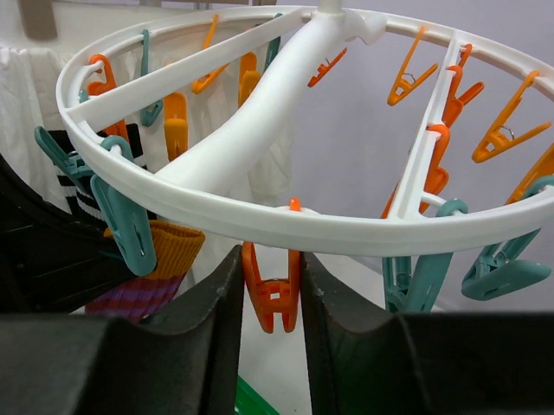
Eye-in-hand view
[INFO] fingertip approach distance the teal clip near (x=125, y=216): 2.7 cm.
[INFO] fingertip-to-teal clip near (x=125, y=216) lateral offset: 7.3 cm to the left.
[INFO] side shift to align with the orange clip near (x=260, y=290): 0.4 cm to the left.
